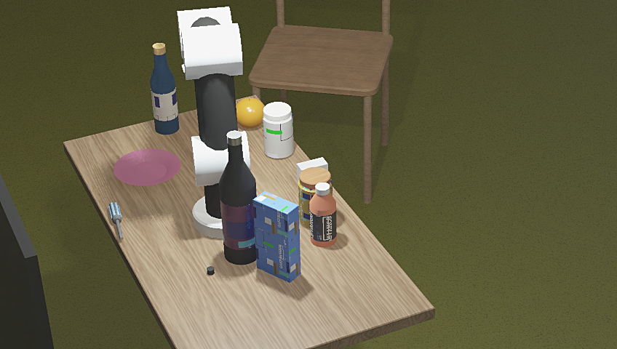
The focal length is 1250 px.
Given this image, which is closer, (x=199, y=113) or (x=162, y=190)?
(x=199, y=113)

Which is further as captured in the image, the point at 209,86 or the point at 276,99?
the point at 276,99

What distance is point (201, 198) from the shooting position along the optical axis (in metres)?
2.790

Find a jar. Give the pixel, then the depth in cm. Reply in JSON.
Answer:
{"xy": [278, 130], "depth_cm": 292.9}

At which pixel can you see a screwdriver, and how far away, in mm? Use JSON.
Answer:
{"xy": [116, 217], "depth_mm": 2764}

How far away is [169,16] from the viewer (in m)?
5.608

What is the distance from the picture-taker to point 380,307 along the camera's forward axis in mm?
2519

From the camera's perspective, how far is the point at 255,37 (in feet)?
17.788

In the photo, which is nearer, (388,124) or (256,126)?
(256,126)

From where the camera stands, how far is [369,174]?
14.132 feet

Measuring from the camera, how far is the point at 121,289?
4.013 metres

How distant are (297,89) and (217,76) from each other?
1601 mm

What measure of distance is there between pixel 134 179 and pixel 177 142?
0.184 m

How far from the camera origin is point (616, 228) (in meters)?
4.220

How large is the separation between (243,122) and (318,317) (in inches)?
28.26

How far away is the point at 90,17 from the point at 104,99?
2.470 ft

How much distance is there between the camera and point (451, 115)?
4850mm

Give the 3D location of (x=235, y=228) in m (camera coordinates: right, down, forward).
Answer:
(-0.151, 0.112, 2.593)

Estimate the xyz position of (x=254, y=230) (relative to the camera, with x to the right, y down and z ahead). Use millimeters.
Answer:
(-113, 117, 2614)
